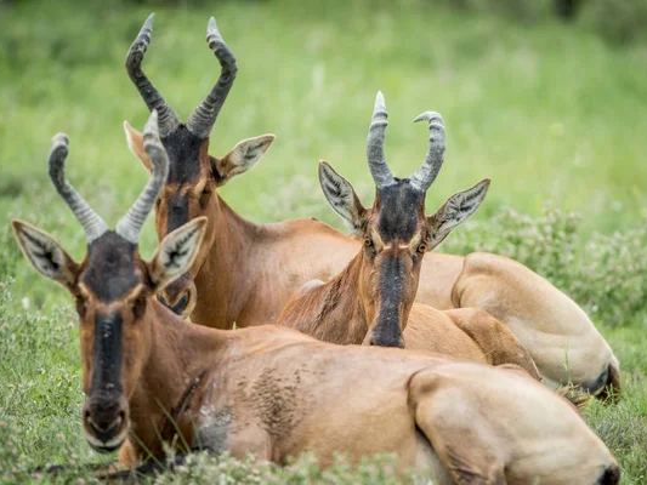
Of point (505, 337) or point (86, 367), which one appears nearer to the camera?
point (86, 367)

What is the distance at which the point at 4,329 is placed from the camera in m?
19.3

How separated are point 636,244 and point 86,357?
44.5 feet

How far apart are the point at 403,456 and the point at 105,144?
81.1ft

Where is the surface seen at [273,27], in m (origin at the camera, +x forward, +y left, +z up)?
(52.51, 1.14, 4.92)

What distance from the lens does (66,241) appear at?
2667 centimetres

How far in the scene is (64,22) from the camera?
4932cm

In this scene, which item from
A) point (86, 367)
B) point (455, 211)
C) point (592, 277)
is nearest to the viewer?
point (86, 367)

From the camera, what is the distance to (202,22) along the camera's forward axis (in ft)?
170

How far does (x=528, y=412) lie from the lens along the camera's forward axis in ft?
44.4

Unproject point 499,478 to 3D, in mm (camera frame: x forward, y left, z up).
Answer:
(13041, -998, -1339)

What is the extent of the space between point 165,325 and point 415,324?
4098 mm

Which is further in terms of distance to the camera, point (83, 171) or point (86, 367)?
point (83, 171)

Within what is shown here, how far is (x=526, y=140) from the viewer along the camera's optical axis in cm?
4204

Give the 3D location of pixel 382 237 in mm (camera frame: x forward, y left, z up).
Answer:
(17451, -451, 41)

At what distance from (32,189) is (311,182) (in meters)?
3.84

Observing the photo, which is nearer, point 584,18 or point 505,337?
point 505,337

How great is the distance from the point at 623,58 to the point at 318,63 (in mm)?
8128

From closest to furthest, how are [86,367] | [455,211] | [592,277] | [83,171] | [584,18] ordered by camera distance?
[86,367]
[455,211]
[592,277]
[83,171]
[584,18]

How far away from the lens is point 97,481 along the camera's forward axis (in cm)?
1365

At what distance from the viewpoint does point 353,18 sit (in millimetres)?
54809

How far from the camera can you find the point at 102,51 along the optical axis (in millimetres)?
46434

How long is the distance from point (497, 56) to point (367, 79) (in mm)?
5021
